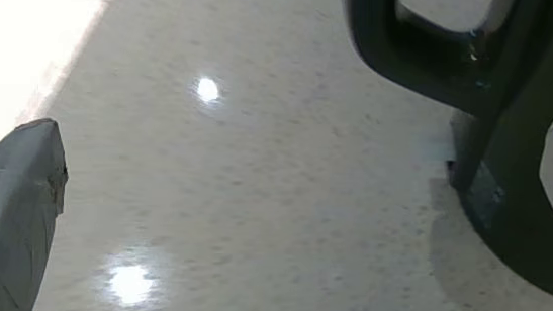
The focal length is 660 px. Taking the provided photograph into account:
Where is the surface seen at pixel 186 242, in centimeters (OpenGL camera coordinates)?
(-4.3, -4.1, -30.7)

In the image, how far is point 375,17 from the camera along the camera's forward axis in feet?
0.684

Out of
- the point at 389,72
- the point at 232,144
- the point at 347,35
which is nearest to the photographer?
the point at 389,72

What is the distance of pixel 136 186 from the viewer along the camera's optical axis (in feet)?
1.074

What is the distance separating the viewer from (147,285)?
29.5 centimetres

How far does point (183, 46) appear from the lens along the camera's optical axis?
0.381 metres

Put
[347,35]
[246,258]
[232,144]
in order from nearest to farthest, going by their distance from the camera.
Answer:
1. [246,258]
2. [232,144]
3. [347,35]

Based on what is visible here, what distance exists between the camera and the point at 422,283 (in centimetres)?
28.9

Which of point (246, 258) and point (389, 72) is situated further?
point (246, 258)

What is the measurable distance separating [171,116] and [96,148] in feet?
0.141

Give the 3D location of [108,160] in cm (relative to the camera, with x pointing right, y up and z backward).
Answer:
(-8.8, -0.2, -33.8)

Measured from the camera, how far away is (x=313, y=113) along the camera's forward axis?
34.7 cm

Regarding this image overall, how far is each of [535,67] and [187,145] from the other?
18.2cm

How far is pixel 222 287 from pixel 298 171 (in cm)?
7.1

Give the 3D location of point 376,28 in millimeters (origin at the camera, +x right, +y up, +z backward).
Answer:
(31, 41, -212)

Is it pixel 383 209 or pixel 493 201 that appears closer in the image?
pixel 493 201

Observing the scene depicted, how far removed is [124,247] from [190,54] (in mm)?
126

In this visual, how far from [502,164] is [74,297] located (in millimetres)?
193

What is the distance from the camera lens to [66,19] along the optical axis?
1.716m

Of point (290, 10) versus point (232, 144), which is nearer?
point (232, 144)

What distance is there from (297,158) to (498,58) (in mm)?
130

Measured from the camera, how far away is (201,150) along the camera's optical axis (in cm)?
33.7

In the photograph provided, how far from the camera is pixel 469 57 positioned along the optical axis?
23.1 cm
